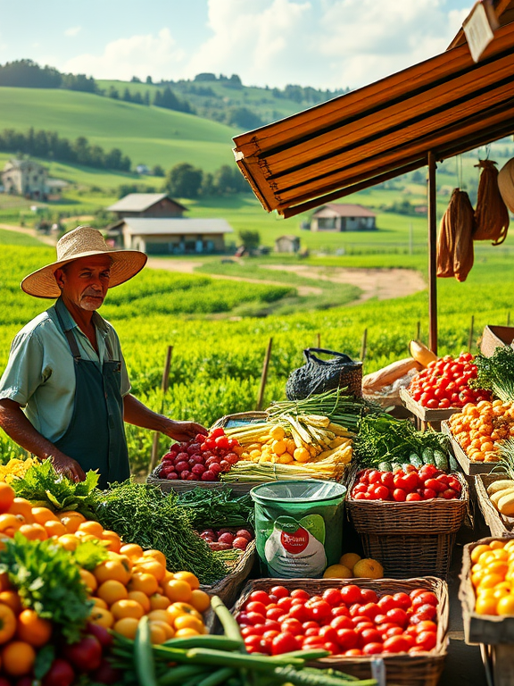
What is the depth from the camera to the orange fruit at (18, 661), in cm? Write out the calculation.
Edges: (18, 640), (18, 677)
Physical size across the line of sight ≈ 9.5 cm
Size in pixels = 677 - 640 = 37 px
Focal length ≈ 780 px
Distance from the camera = focal length · physical size / size in pixels = 780 · 9.5 / 37 = 200.3 cm
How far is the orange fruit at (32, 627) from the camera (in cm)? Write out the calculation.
Edges: (18, 617), (51, 634)
Physical size across the line of sight ≈ 10.0 cm
Size in pixels = √((51 - 18)² + (634 - 617)²) = 37 px
Distance from the camera = focal length · physical size / size in pixels = 780 · 10.0 / 37 = 210.8 cm
